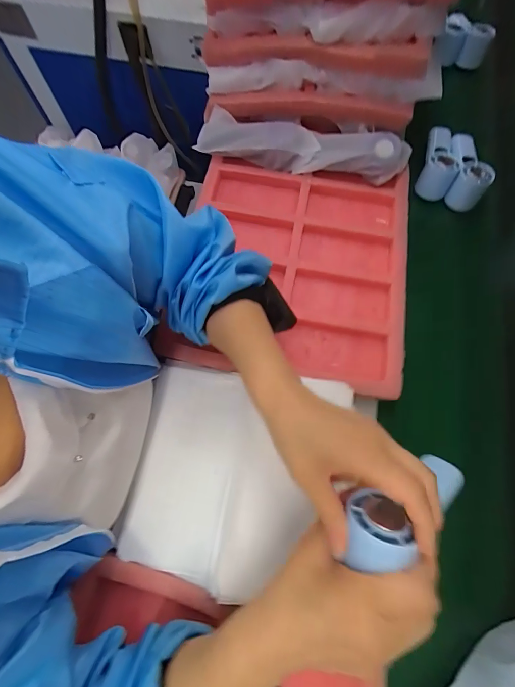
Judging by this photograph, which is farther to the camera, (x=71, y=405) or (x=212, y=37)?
(x=212, y=37)

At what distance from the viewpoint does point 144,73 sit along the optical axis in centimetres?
81.2

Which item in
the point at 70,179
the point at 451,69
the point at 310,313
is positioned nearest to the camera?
the point at 70,179

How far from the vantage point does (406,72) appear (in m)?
0.516

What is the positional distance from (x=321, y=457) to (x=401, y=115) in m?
0.575

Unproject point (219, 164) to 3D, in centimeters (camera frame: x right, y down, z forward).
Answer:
(-6.4, -30.1, 55.7)

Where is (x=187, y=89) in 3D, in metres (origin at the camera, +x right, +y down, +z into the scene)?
(-0.176, -0.639, 0.833)

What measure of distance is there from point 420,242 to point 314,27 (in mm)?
406

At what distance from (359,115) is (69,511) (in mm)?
671

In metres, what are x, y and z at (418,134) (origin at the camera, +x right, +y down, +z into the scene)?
(0.285, -0.371, 0.586)

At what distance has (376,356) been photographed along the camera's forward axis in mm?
456

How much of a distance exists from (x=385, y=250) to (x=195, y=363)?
34.2cm

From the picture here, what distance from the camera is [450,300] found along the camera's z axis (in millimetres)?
778

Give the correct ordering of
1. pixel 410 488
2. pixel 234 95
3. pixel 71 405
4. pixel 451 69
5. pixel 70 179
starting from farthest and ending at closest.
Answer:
pixel 451 69 > pixel 234 95 > pixel 71 405 > pixel 70 179 > pixel 410 488

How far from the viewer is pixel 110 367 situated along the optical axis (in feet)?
0.931

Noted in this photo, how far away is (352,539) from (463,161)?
0.623m

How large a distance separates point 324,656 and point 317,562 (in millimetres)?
53

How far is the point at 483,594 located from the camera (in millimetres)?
415

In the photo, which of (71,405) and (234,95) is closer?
(71,405)

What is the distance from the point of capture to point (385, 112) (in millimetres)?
540

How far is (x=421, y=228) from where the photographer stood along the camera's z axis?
64.6 centimetres

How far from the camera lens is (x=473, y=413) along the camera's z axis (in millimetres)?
587

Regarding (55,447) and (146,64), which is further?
(146,64)
